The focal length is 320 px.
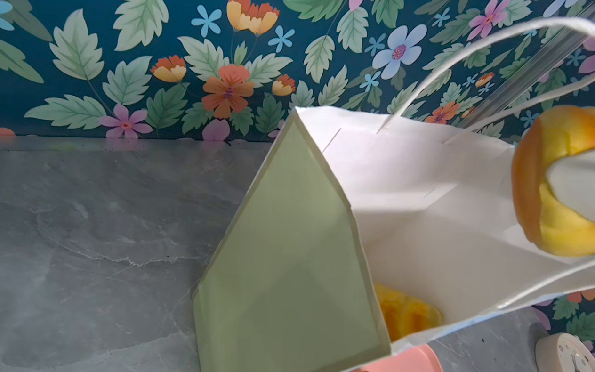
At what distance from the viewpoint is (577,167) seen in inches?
5.77

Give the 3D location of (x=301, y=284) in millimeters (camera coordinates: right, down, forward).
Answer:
(2, 46, 152)

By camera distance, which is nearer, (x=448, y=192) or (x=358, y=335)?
(x=358, y=335)

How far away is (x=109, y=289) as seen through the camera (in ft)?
1.021

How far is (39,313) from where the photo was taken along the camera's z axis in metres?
0.275

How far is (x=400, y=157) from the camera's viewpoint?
22.7 cm

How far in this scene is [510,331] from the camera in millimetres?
553

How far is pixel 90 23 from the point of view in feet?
1.041

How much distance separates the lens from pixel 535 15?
0.561m

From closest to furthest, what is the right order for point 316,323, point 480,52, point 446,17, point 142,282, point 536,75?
point 316,323, point 142,282, point 446,17, point 480,52, point 536,75

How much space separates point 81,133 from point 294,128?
1.198 ft

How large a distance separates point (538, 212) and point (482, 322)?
47.2cm

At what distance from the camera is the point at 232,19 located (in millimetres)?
368

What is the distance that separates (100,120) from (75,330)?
23.7 centimetres

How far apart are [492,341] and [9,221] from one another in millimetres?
687

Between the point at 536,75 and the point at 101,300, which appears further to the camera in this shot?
the point at 536,75

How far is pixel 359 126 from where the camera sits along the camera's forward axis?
184mm

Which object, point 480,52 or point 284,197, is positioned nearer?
point 284,197

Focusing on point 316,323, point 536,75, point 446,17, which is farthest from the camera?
point 536,75

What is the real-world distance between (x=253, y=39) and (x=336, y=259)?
33.8cm

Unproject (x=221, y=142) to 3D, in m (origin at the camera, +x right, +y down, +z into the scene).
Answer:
(-0.120, -0.060, 0.502)

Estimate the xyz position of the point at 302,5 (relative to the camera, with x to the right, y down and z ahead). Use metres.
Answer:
(0.006, -0.195, 0.389)

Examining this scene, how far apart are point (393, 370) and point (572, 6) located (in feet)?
2.116
